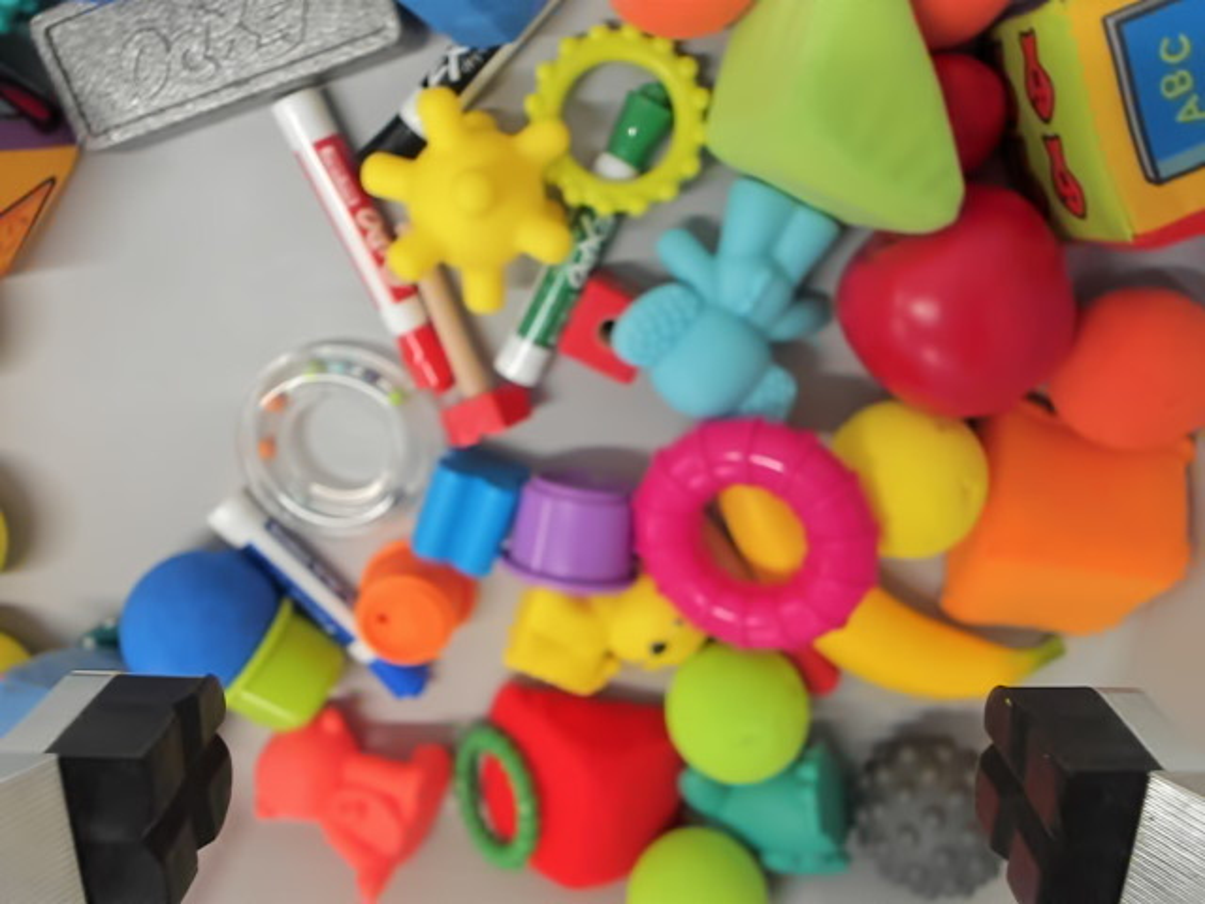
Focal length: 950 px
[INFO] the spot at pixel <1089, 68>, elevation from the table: 7.5 cm
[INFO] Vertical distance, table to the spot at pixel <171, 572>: 3.7 cm
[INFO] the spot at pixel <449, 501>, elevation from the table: 3.0 cm
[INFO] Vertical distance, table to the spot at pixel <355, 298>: 0.0 cm
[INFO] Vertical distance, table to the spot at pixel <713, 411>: 3.8 cm
